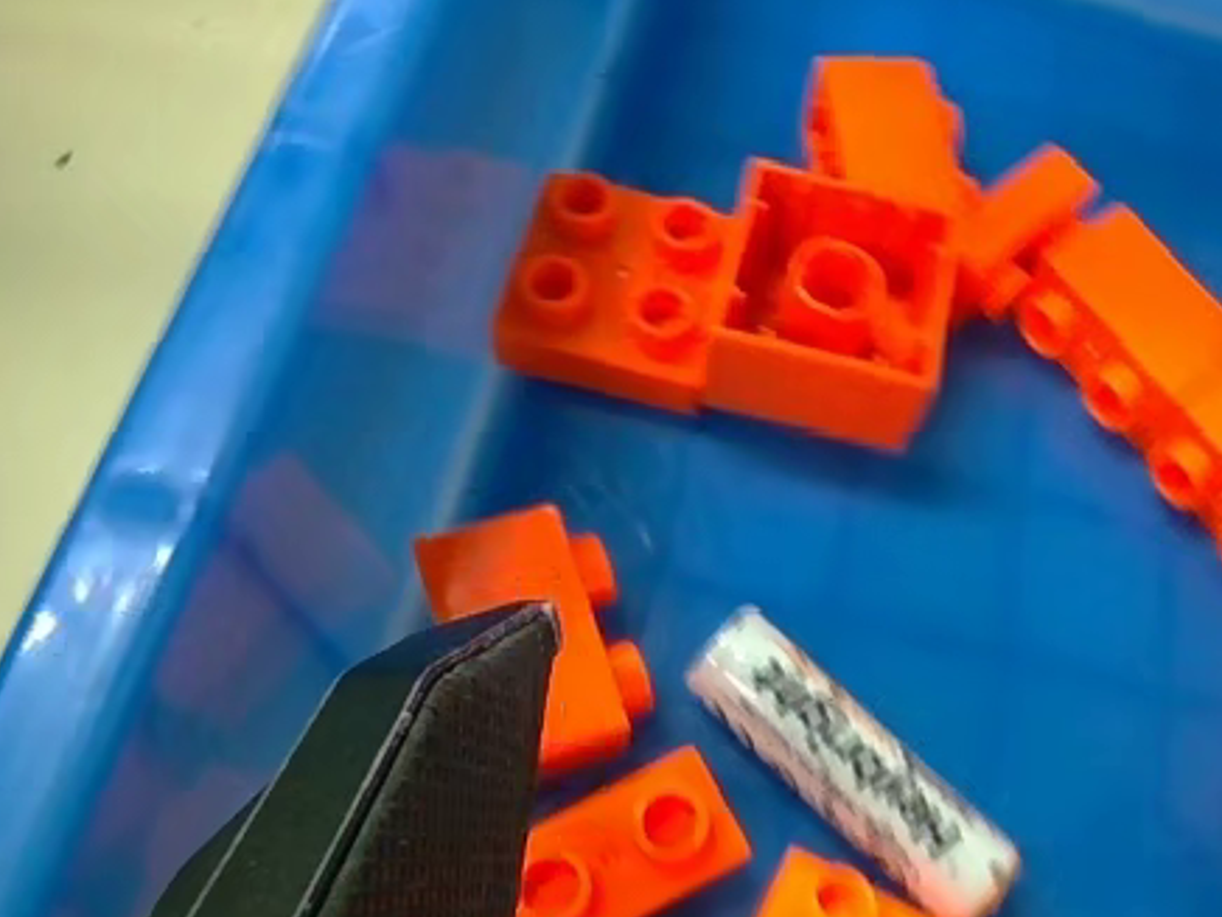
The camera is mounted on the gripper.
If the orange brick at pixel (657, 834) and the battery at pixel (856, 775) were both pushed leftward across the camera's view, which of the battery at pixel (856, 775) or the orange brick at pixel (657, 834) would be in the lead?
the orange brick
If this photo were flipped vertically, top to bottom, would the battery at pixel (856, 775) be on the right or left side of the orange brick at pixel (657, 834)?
right
